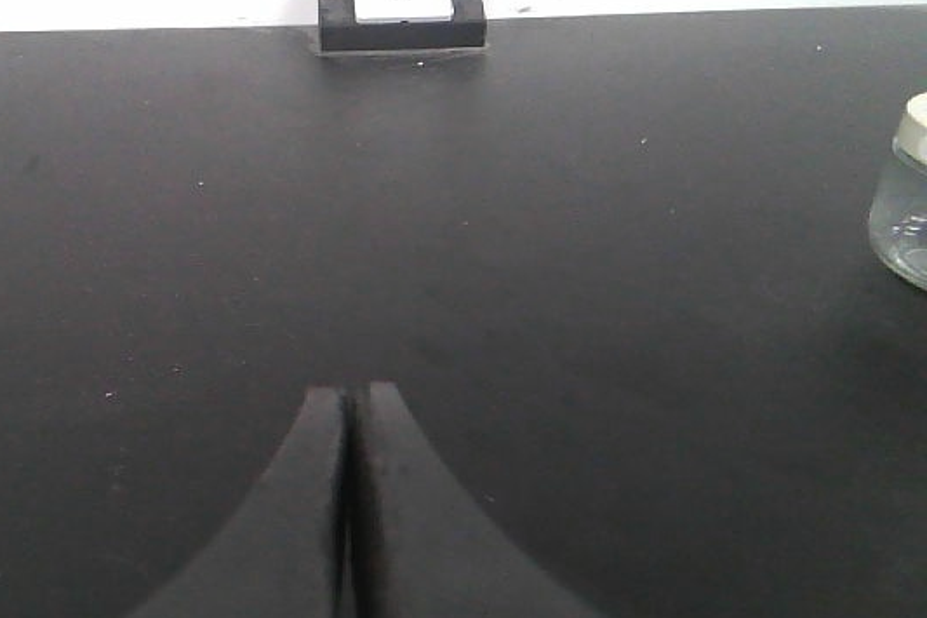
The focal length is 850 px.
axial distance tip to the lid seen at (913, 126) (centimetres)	27
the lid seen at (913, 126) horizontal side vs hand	right
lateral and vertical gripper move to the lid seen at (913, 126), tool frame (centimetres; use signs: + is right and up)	[26, -3]
